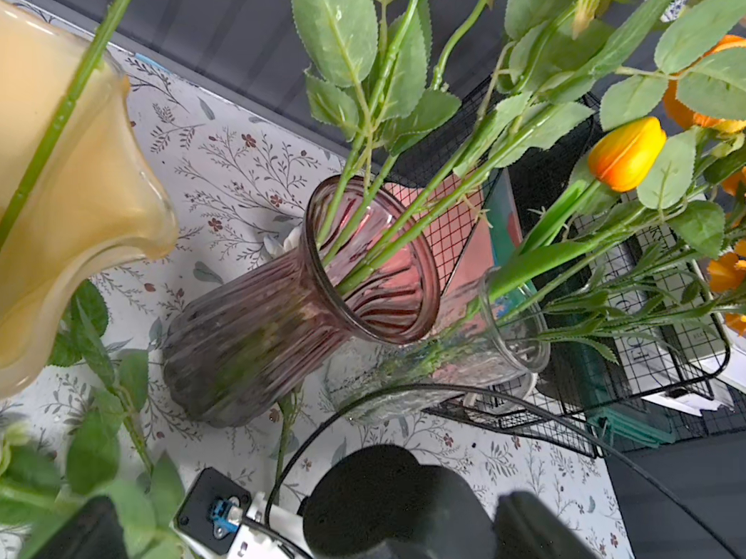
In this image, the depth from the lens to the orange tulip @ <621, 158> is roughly 0.304 m.
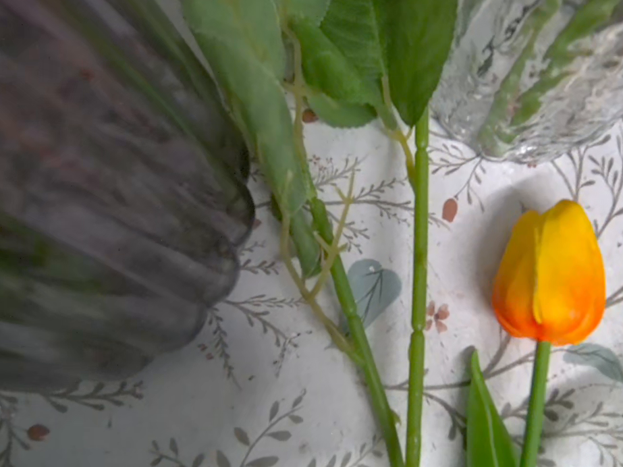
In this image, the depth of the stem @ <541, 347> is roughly 0.148 m.
